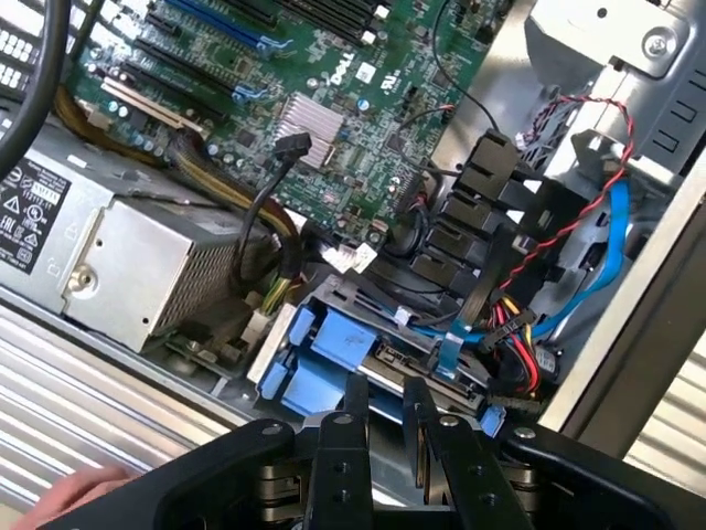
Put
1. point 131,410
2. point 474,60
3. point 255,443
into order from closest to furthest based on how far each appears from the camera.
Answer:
1. point 255,443
2. point 474,60
3. point 131,410

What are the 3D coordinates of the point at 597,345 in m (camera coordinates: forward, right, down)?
(0.196, 0.112, 0.034)

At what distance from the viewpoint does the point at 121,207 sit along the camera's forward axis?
0.204 m

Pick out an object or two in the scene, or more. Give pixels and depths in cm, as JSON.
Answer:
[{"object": "disk", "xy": [335, 339], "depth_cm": 21.5}]

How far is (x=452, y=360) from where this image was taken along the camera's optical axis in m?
0.172

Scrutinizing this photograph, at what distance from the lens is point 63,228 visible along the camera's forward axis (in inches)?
8.08

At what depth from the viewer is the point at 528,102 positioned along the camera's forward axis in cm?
34.7

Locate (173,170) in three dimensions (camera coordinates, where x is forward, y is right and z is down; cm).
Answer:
(36.2, -15.0, -8.3)

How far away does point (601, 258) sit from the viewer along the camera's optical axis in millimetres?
246

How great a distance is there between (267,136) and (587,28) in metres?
0.228

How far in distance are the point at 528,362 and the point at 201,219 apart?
20.0 centimetres

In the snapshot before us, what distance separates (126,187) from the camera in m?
0.231

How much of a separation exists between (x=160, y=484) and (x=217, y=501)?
1.3 cm

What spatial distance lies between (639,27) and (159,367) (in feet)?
1.066

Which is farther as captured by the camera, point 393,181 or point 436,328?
point 393,181

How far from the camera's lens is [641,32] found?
24.8 cm

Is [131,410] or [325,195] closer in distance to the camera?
[325,195]

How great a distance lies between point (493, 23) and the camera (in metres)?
0.329
